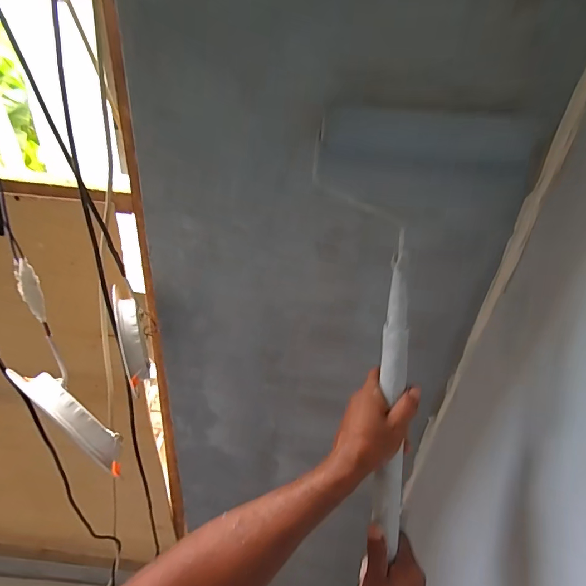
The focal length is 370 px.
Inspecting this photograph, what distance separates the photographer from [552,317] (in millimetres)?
442

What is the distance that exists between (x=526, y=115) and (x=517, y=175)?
72mm

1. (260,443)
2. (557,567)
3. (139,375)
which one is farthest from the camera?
(260,443)

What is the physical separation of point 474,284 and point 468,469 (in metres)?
0.304

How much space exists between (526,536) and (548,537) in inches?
1.60

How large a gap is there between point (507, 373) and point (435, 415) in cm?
23.6

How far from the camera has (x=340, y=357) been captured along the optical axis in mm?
635

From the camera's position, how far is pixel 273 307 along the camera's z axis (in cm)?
61.0

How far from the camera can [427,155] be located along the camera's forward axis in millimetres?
480

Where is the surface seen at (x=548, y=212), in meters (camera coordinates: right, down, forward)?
(0.323, -0.101, 0.461)

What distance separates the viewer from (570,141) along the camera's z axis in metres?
0.440

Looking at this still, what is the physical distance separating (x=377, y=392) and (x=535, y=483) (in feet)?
0.728

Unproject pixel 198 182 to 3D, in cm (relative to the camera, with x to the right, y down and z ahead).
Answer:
(-13.1, -15.2, 50.3)

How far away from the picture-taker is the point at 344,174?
49.5cm

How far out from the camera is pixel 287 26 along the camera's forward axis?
415 millimetres

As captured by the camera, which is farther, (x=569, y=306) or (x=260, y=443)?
(x=260, y=443)

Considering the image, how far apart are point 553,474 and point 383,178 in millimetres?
409

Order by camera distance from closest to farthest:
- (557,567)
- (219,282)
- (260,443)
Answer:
(557,567), (219,282), (260,443)

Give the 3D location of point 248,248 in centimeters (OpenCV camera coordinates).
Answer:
(-6.8, -6.8, 55.9)

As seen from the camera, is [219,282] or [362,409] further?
[219,282]

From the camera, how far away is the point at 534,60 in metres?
0.405

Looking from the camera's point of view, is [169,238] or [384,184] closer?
[384,184]

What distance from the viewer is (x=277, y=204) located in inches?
20.04
